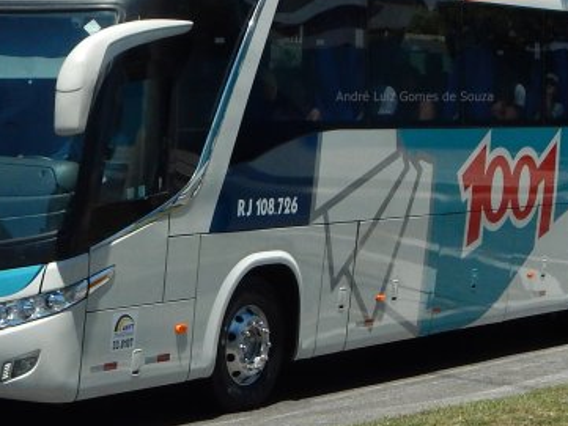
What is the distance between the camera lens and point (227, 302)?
441 inches

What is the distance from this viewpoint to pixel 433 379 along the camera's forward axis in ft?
44.7

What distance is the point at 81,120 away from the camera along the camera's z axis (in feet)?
30.1

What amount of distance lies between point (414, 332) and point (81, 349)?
162 inches

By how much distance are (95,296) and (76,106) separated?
4.67 feet

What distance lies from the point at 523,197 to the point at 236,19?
14.8 ft

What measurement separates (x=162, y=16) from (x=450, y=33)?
3.78m

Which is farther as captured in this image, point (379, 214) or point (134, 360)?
point (379, 214)

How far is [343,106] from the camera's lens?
1231 centimetres

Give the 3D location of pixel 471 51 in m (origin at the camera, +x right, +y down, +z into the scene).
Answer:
(1.57, -1.36, 13.87)

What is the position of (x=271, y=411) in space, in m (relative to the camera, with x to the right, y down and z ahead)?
(-0.09, 1.40, 11.77)

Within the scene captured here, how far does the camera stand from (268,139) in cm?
1153

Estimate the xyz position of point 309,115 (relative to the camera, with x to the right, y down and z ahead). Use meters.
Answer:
(0.18, -0.70, 11.93)

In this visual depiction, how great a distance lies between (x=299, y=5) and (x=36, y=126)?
104 inches

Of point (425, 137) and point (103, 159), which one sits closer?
point (103, 159)

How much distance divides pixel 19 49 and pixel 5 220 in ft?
3.59

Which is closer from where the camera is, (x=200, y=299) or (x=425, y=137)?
(x=200, y=299)

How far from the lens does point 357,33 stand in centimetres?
1245

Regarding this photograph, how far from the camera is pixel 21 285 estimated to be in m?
9.80

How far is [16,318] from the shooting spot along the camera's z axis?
9.83 meters

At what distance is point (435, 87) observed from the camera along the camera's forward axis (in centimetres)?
1340
